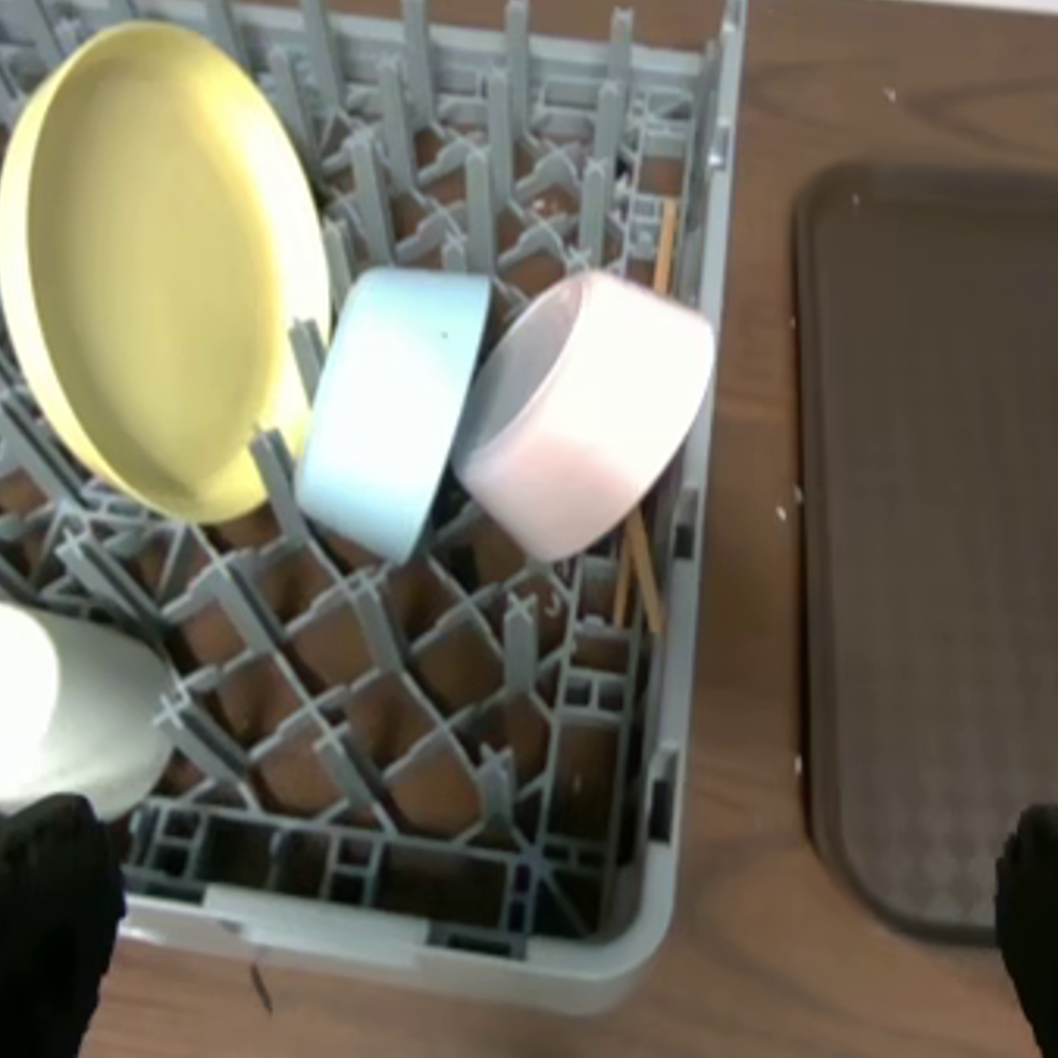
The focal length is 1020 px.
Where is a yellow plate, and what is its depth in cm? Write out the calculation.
Position in the image: (158, 261)
Endpoints: (121, 22), (204, 525)
Size in pixels = √((204 − 121)² + (525 − 22)²) = 510 px
Real size ≈ 17.9 cm
Depth = focal length × real size ÷ size in pixels = 1020 × 17.9 ÷ 510 = 35.8 cm
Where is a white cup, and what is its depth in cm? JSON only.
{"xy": [17, 708], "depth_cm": 31.8}
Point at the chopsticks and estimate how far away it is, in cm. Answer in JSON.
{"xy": [640, 543], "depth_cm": 37.6}
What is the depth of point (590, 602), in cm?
43.7
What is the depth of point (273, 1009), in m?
0.369
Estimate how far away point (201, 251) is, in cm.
41.4
